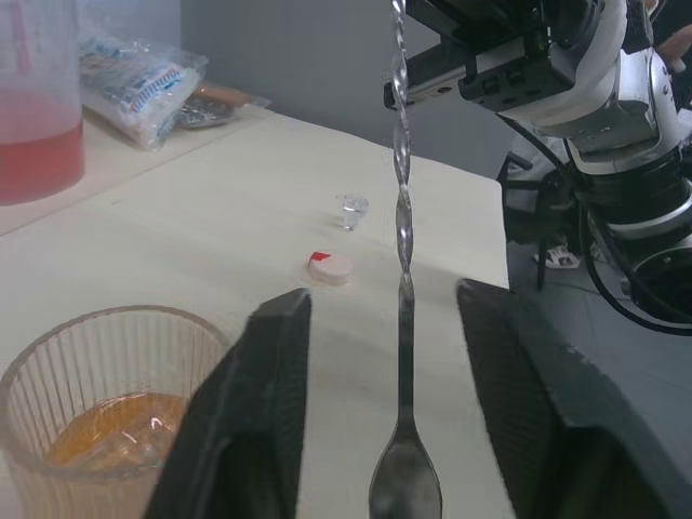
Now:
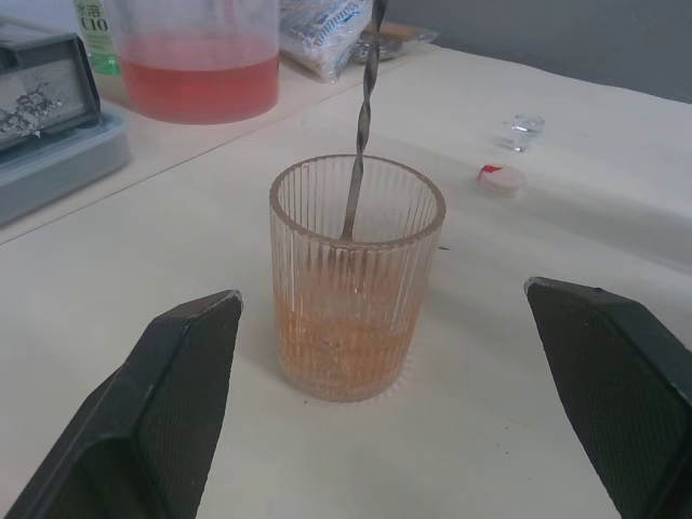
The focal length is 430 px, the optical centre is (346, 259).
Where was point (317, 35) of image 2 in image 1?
[134, 100]
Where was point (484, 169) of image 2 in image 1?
[314, 256]
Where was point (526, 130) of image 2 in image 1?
[353, 210]
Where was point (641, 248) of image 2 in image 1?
[457, 329]
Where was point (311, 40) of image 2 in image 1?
[128, 105]
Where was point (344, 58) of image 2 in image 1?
[168, 125]
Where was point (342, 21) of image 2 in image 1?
[162, 88]
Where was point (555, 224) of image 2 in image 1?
[382, 311]
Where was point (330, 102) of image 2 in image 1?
[150, 175]
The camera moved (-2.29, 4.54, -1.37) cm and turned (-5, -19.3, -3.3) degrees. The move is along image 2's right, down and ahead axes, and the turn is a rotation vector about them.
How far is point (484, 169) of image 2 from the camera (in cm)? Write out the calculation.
Same point in image 1: (314, 256)
Lens distortion: small
Without the rotation = (314, 256) rotated by (5, 19.3, 3.3) degrees = (463, 220)
Disparity in y = 220 - 169 = 51 px
Pixels from centre = 220 - 259 = -39 px
Depth = (focal length · move down - pixels from centre · move ahead) / disparity = (430 · 4.54 - (-39) · (-1.37)) / 51 = (1952.2 - 53.43) / 51 = 1898.77 / 51 = 37.2 cm
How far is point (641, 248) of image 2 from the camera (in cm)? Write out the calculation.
Same point in image 1: (457, 329)
Lens distortion: small
Without the rotation = (457, 329) rotated by (5, 19.3, 3.3) degrees = (627, 311)
Disparity in y = 311 - 248 = 63 px
Pixels from centre = 311 - 259 = 52 px
Depth = (focal length · move down - pixels from centre · move ahead) / disparity = (430 · 4.54 - 52 · (-1.37)) / 63 = (1952.2 - (-71.24)) / 63 = 2023.44 / 63 = 32.1 cm
